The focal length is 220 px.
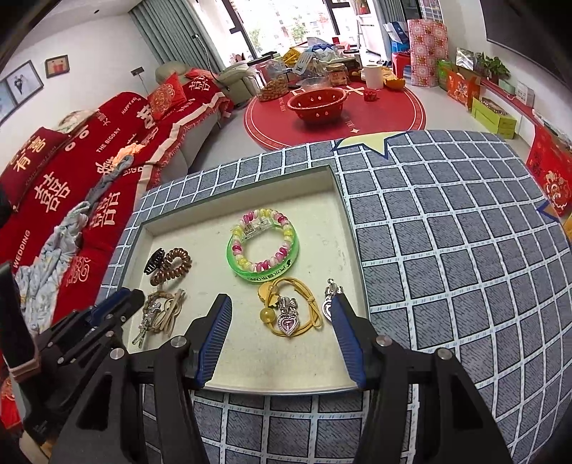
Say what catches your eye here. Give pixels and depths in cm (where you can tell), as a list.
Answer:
- silver heart pendant [328,302]
- brown coil tie [172,266]
- beige hair clip [163,314]: 22.3 cm
- grid cloth [465,250]: 15.5 cm
- heart charm [290,314]: 17.6 cm
- shallow cream-lined tray [243,200]: 26.1 cm

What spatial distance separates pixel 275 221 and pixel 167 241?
17.8 centimetres

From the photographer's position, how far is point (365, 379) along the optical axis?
6.3cm

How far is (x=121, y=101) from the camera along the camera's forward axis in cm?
129.7

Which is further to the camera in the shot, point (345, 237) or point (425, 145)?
point (425, 145)

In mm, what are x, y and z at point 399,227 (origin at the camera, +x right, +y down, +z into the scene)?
(118, -16, 194)

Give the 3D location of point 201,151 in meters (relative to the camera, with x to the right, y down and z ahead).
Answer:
(-0.701, -0.832, 1.760)

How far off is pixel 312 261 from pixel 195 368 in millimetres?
154

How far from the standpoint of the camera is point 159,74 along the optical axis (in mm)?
1595

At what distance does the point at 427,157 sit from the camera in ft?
0.76

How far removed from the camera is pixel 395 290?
16.4 centimetres

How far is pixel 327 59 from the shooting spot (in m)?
0.75

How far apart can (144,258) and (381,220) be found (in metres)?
0.32

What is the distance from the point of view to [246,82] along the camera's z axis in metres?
1.80

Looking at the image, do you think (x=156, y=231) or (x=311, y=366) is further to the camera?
(x=156, y=231)

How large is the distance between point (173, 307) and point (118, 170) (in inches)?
46.73

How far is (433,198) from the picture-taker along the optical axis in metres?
0.20
